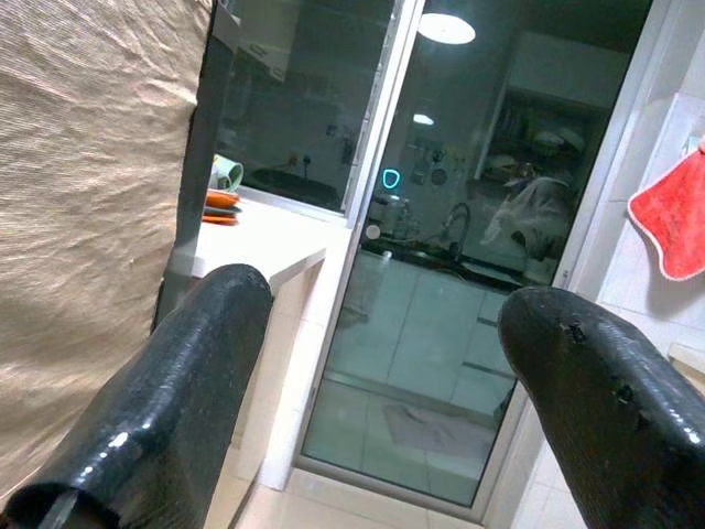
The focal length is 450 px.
[request] i need the depth for the point at x=583, y=268
Roughly is fine. Don't use digits.
[reply] Forty-three inches.
[request] Which has the larger distance to the camera, the point at x=143, y=132 or the red towel at pixel x=672, y=215?
[reply] The red towel at pixel x=672, y=215.
[request] At what distance from the camera does the point at x=313, y=315 appear? Roughly is fine. Don't use digits.
[reply] Forty-three inches.
[request] Check the photo: how much farther is the point at x=662, y=312 than the point at x=98, y=229? Roughly is fine. Don't use digits.
[reply] Twenty-six inches.
[request] What's the distance between the red towel at pixel x=672, y=215 and the point at x=503, y=463? Roughly is fine. Don't use digits.
[reply] Twenty-nine inches.
[request] What's the camera's distance to the point at x=503, y=463? Roughly is fine. Don't use digits.
[reply] Forty-eight inches.
